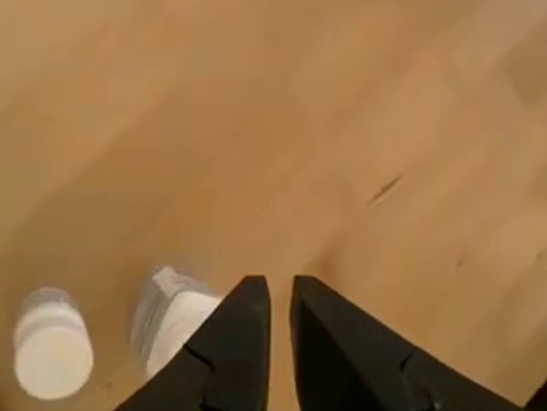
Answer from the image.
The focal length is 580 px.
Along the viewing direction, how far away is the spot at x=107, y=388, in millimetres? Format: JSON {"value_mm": 322}
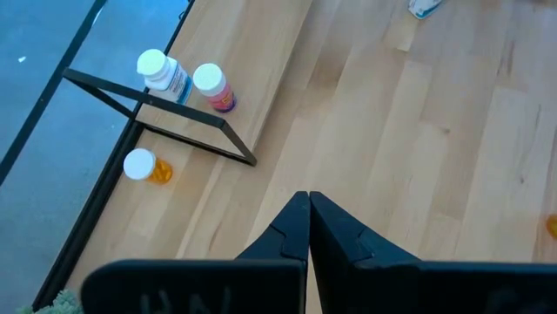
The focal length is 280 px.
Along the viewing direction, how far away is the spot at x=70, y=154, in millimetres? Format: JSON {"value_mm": 1360}
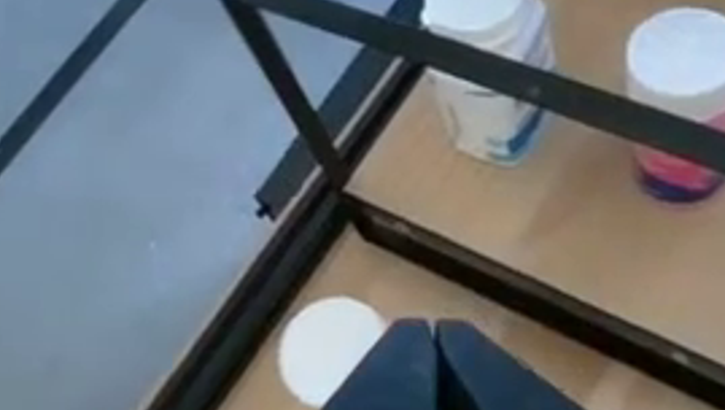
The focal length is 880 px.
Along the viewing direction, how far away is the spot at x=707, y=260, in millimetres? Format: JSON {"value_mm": 338}
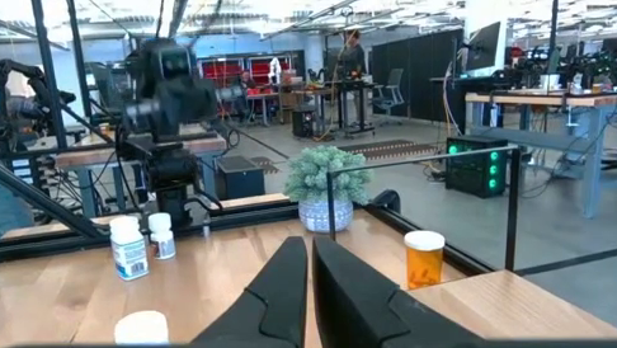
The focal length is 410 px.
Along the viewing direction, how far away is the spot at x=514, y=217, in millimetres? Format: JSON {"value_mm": 452}
